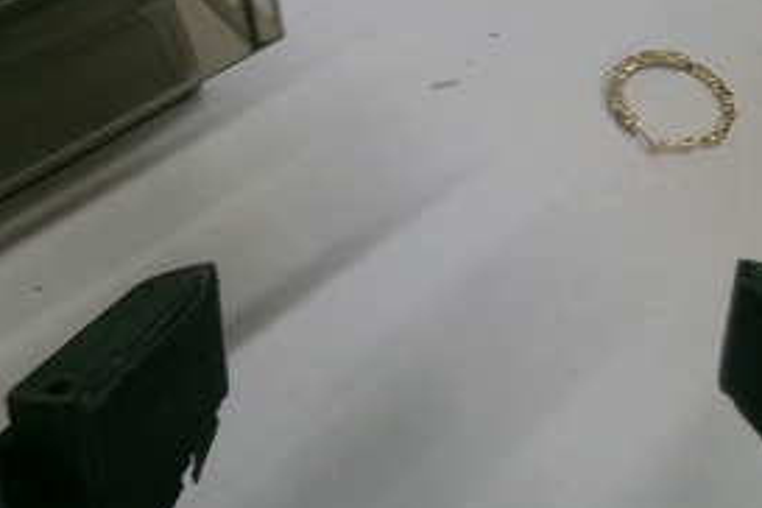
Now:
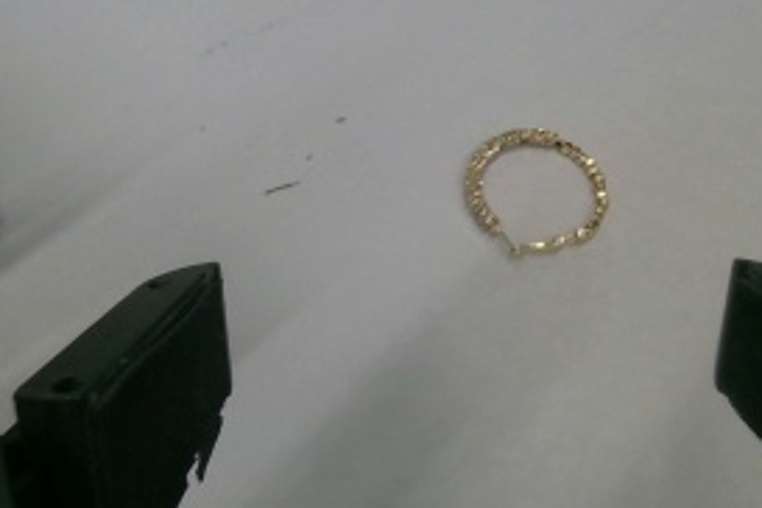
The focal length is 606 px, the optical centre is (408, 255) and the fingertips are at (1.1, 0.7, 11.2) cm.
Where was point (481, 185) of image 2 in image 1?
[622, 93]
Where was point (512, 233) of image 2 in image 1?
[651, 133]
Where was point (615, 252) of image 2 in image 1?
[742, 156]
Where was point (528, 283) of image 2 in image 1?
[665, 174]
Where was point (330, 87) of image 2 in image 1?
[484, 8]
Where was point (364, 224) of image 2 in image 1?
[519, 118]
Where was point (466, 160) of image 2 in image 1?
[608, 72]
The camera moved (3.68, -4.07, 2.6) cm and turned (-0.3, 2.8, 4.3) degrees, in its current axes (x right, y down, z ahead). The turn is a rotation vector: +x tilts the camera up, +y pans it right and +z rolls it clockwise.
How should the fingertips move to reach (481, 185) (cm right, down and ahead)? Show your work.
Same point in image 1: (622, 93)
Lens distortion: small
Without the rotation = (622, 93) rotated by (0.3, -2.8, -4.3) degrees = (577, 78)
Shift in y = 78 - 185 = -107 px
Pixels from centre = 78 - 255 = -177 px
Depth = (focal length * move down - pixels from centre * move ahead) / shift = (606 * (-4.07) - (-177) * 2.6) / (-107) = (-2466.42 - (-460.2)) / (-107) = -2006.22 / (-107) = 18.7 cm
Right of the camera = (x - centre x) * depth / focal length = (481 - 408) * 18.7 / 606 = 2.3 cm
Down from the camera = (y - centre y) * depth / focal length = (185 - 255) * 18.7 / 606 = -2.2 cm
Offset = (right, down, depth) - fingertips = (2.3, -2.2, 18.7) - (1.1, 0.7, 11.2) = (1.2, -2.9, 7.5) cm
If I closed now, would that point be between the fingertips? no
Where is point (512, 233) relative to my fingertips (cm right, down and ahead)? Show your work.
Same point in image 1: (651, 133)
Lens distortion: small
Without the rotation = (651, 133) rotated by (0.3, -2.8, -4.3) degrees = (608, 115)
Shift in y = 115 - 233 = -118 px
Pixels from centre = 115 - 255 = -140 px
Depth = (focal length * move down - pixels from centre * move ahead) / shift = (606 * (-4.07) - (-140) * 2.6) / (-118) = (-2466.42 - (-364)) / (-118) = -2102.42 / (-118) = 17.8 cm
Right of the camera = (x - centre x) * depth / focal length = (512 - 408) * 17.8 / 606 = 3.1 cm
Down from the camera = (y - centre y) * depth / focal length = (233 - 255) * 17.8 / 606 = -0.6 cm
Offset = (right, down, depth) - fingertips = (3.1, -0.6, 17.8) - (1.1, 0.7, 11.2) = (2.0, -1.3, 6.6) cm
If I closed now, would that point be between the fingertips? no
